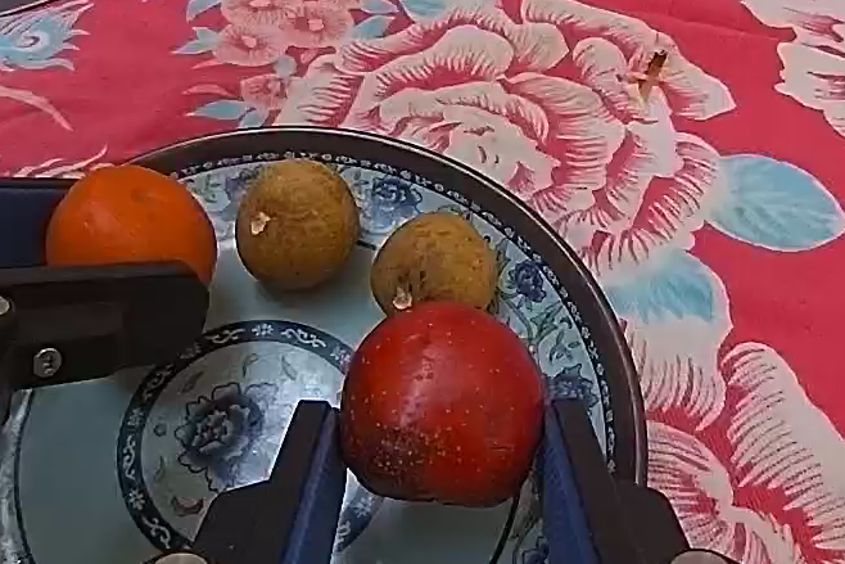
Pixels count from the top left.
A guess about which side of the brown fruit @ x=297, y=217 the orange @ x=125, y=211 is on turned out correct. Which side was guessed, right or left? left
Turn this picture upside down. Is the orange @ x=125, y=211 then on the left or right of the red fruit @ x=439, y=391? right
A caption banner slides in from one edge of the photo. From which edge, top or bottom, must it come to cover the orange @ x=125, y=211 before the red fruit @ x=439, y=391? top
In a left-right mirrored copy of the photo, which side of the red fruit @ x=439, y=391 is the brown fruit @ x=297, y=217 on, right or left? right
